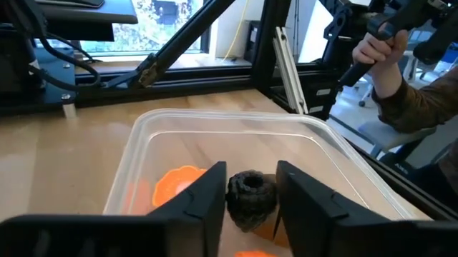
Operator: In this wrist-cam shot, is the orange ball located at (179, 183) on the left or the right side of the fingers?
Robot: left
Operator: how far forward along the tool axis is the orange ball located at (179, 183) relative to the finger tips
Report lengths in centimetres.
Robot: 6.2cm
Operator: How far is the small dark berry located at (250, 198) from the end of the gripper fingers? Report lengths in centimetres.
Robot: 1.7cm
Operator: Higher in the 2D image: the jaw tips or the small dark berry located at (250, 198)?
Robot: the jaw tips
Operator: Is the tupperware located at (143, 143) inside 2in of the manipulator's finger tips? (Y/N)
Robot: N
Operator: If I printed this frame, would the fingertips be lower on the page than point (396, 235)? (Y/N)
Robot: N
